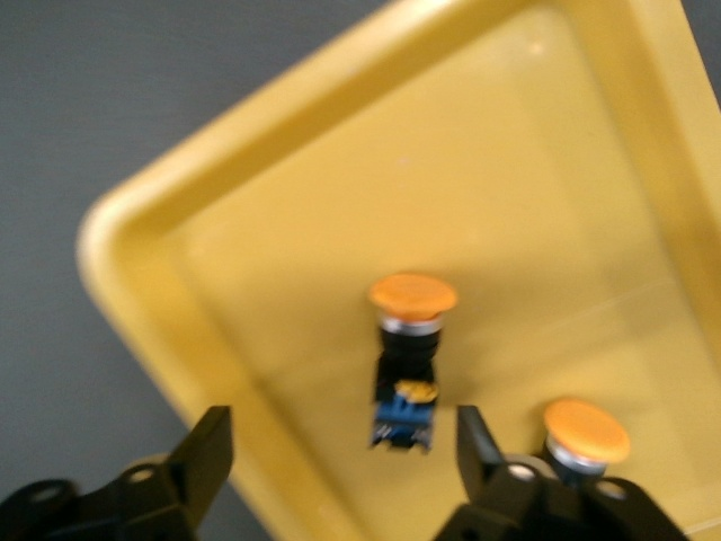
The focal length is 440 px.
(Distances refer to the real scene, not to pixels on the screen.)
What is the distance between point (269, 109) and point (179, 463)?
0.428 feet

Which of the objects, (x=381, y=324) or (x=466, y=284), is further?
(x=466, y=284)

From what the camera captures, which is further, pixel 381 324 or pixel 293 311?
pixel 293 311

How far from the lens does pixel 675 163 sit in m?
0.178

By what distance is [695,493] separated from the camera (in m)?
0.235

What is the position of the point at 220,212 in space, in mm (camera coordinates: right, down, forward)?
(-71, -30, 216)

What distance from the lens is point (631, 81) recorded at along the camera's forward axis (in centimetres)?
17.3

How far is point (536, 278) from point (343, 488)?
0.163m

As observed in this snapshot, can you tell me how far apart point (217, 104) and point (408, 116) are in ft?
0.292

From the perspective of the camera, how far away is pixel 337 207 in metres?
0.210

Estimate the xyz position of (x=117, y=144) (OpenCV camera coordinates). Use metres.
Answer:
(-0.121, -0.063, 0.213)

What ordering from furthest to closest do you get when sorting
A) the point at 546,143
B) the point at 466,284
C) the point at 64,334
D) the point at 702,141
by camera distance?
the point at 64,334, the point at 466,284, the point at 546,143, the point at 702,141

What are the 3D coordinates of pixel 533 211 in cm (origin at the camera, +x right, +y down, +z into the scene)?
(7.9, -2.8, 20.2)

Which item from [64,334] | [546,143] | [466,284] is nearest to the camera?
[546,143]

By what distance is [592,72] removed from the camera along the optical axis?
0.183m

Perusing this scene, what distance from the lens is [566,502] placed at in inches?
4.04

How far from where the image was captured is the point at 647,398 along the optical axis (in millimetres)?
223

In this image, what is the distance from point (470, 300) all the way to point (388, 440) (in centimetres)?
7.8

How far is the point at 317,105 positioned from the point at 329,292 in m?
0.090

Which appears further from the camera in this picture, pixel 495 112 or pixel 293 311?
pixel 293 311

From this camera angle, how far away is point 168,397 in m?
0.252

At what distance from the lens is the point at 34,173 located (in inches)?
8.72

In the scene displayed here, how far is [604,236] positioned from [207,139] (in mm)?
182
